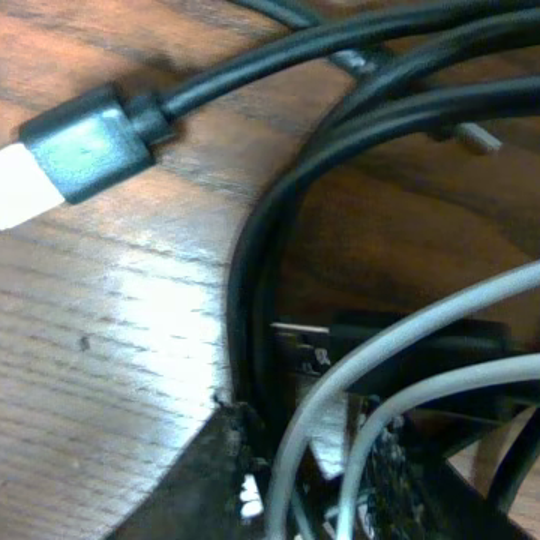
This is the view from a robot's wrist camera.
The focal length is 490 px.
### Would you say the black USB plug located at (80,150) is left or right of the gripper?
left

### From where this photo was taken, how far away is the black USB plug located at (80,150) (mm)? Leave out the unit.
86

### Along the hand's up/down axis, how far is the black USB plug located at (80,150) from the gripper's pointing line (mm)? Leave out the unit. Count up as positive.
54

